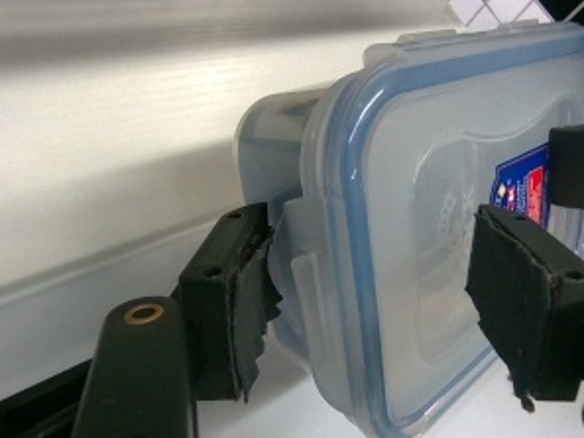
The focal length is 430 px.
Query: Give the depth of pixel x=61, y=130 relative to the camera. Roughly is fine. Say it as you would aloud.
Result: Seventeen centimetres
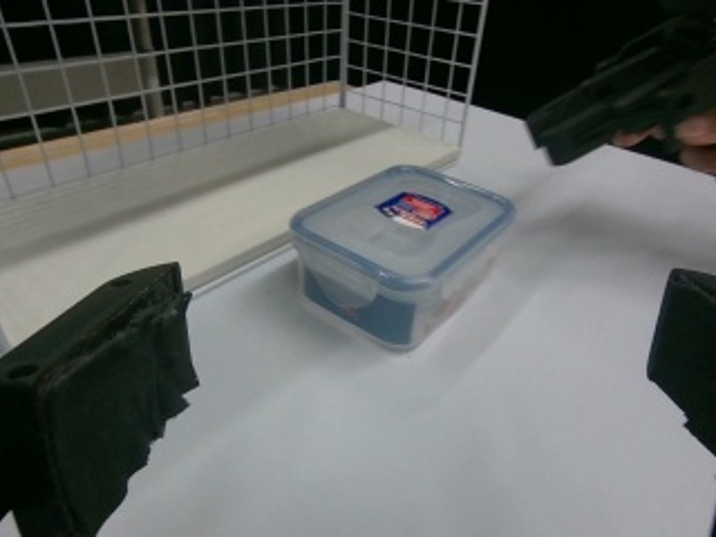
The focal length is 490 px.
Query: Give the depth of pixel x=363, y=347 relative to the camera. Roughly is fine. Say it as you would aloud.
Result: Twenty-six centimetres
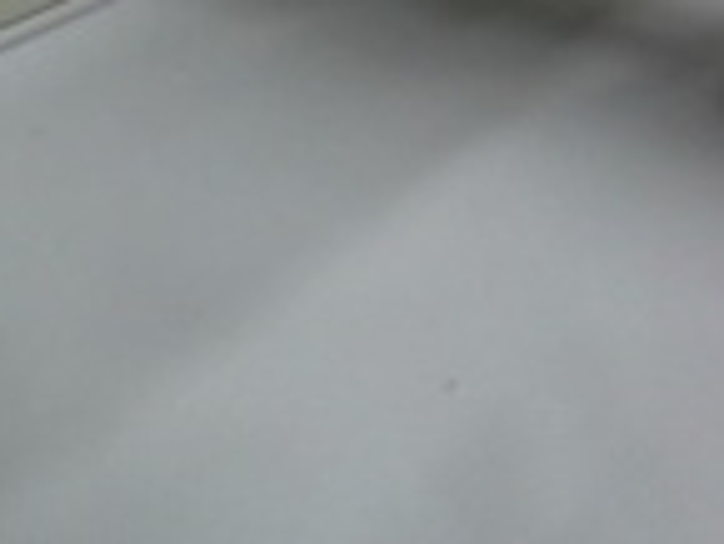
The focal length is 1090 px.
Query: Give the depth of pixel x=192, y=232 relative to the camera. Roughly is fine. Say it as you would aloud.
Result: Twenty centimetres
